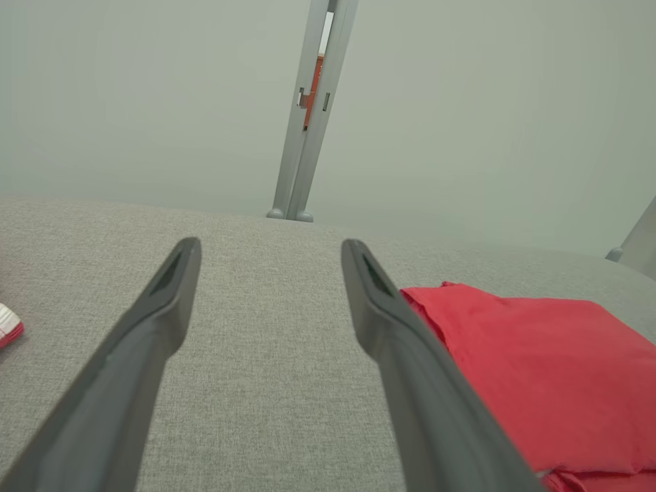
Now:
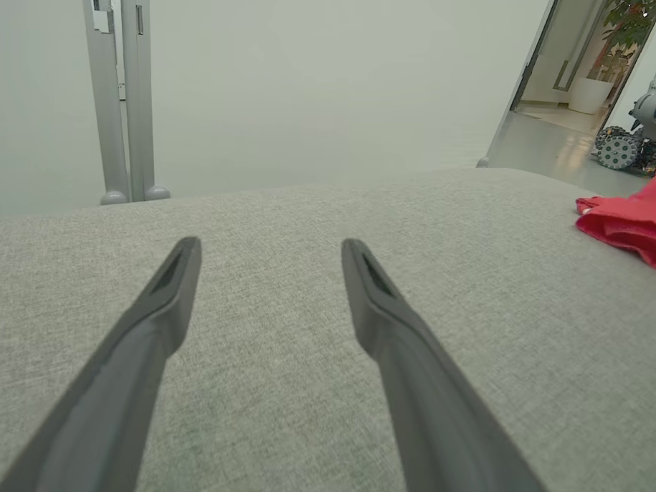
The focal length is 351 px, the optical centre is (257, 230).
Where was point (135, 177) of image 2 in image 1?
[293, 201]
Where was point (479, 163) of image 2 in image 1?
[610, 253]
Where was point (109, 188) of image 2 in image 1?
[274, 206]
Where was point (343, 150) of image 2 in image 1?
[463, 213]
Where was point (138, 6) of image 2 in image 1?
[327, 93]
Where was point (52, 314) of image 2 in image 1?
[288, 264]
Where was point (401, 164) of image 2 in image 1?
[520, 236]
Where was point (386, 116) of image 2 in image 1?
[512, 192]
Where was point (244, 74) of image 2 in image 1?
[391, 143]
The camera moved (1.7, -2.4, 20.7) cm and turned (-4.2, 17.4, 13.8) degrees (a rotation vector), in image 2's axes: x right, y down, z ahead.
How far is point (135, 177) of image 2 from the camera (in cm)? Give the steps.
In image 1: (293, 201)
Lens distortion: small
Corrected for the turn = (293, 201) rotated by (4.2, -17.4, -13.8) degrees = (175, 179)
Parallax in x = 175 - 135 = 40 px
Pixels from centre = 175 - 257 = -82 px
Depth = (focal length × move right - pixels from centre × move ahead) / parallax = (351 × 1.7 - (-82) × 20.7) / 40 = (596.7 - (-1697.4)) / 40 = 2294.1 / 40 = 57.4 cm
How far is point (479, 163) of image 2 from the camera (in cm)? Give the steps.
In image 1: (610, 253)
Lens distortion: too large to triangulate
Estimated depth ≈ 102.7 cm
